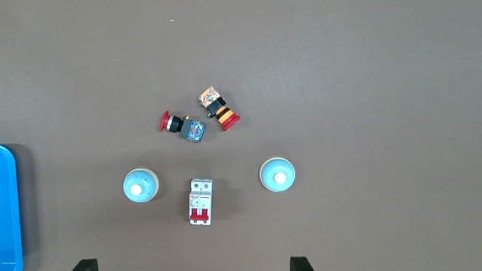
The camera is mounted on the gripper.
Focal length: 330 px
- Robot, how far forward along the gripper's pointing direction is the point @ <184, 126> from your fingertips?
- 416 mm
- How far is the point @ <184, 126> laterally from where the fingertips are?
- left 39 mm
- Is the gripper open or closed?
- Open
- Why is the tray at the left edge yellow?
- The tray at the left edge is not yellow; it is blue.
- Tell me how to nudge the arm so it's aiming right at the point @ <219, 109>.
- right 21 mm and up 75 mm
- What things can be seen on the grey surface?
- A white breaker, two round blue-and-white objects, two small multicoloured parts with red ends, and part of a blue tray
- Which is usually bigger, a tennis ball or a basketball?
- A basketball
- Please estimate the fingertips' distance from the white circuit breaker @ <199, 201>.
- 385 mm
